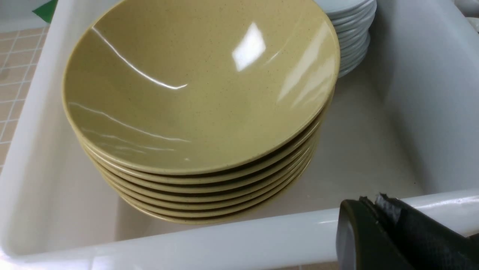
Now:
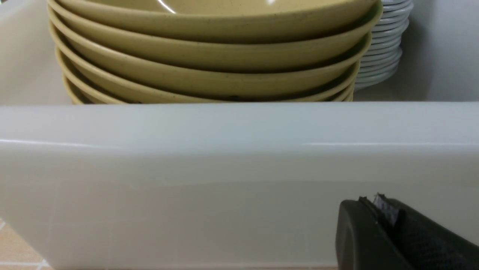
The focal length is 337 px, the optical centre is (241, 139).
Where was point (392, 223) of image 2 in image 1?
on the gripper
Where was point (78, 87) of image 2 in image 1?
[113, 185]
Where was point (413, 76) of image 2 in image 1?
[382, 60]
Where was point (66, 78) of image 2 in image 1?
[102, 175]
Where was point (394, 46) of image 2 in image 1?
[361, 44]
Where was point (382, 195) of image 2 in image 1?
on the gripper
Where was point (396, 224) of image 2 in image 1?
on the gripper
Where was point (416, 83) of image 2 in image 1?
[385, 68]
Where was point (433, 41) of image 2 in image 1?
[396, 35]
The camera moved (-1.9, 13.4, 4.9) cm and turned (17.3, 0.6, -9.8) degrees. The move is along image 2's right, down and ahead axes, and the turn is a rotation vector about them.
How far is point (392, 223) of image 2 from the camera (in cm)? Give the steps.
Same point in image 1: it moves with the camera, so can't triangulate
Estimated depth ≈ 9.4 cm
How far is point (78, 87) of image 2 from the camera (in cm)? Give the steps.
Same point in image 1: (113, 185)
Lens distortion: small
Without the rotation = (113, 185) rotated by (-17.3, -0.6, 9.8) degrees = (82, 271)
Disparity in y = 271 - 87 = 184 px
Pixels from centre = 271 - 139 = 132 px
Depth = (focal length × move down - pixels from centre × move ahead) / disparity = (337 × 13.4 - 132 × 4.9) / 184 = (4515.8 - 646.8) / 184 = 3869 / 184 = 21.0 cm
